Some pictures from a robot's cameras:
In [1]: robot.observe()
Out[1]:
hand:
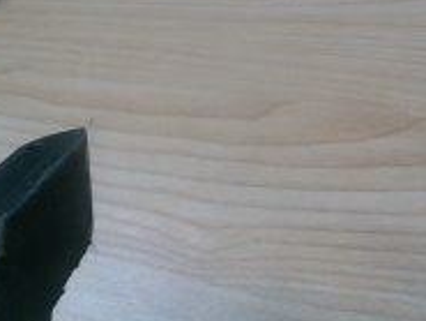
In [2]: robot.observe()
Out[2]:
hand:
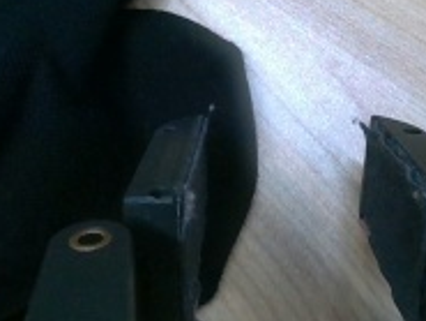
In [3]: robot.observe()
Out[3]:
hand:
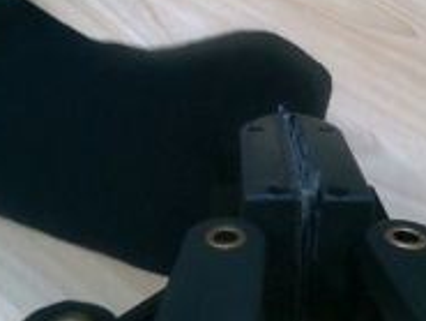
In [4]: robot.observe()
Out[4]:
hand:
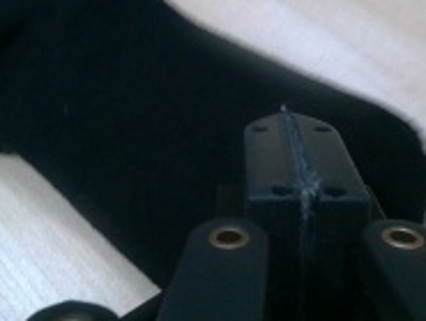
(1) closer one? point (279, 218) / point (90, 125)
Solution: point (279, 218)
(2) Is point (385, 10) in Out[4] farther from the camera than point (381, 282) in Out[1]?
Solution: yes
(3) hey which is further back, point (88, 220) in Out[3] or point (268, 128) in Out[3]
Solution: point (88, 220) in Out[3]
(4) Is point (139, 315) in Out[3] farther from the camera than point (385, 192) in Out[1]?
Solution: no
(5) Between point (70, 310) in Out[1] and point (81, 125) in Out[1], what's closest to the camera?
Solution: point (70, 310) in Out[1]
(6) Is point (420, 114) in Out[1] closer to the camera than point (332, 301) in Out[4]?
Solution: no
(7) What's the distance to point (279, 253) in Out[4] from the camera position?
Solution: about 0.081 m
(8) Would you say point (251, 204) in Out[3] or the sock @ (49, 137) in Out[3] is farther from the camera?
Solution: the sock @ (49, 137) in Out[3]
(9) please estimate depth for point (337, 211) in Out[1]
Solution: about 0.160 m
